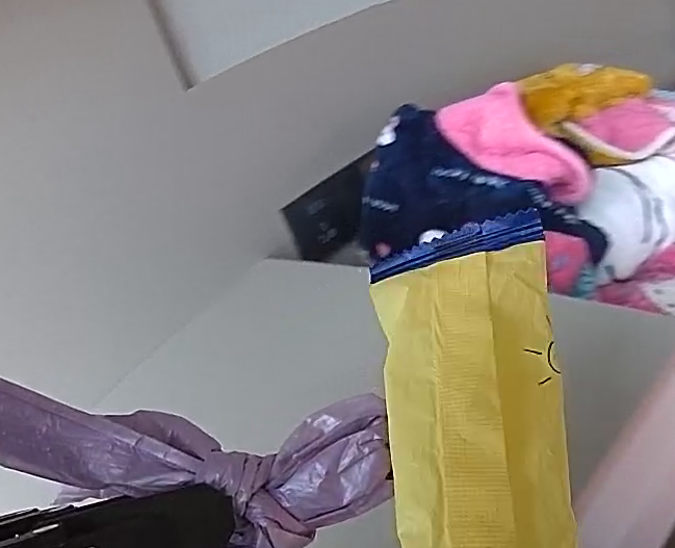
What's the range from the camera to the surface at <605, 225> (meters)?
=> Roughly 0.70 m from the viewpoint.
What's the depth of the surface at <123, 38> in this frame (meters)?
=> 0.61 m from the camera.
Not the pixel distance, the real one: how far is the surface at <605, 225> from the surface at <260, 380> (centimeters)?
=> 44 cm
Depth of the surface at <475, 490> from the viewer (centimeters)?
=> Estimated at 11 cm.
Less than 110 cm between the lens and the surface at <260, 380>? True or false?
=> True
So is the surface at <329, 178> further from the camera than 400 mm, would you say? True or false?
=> True
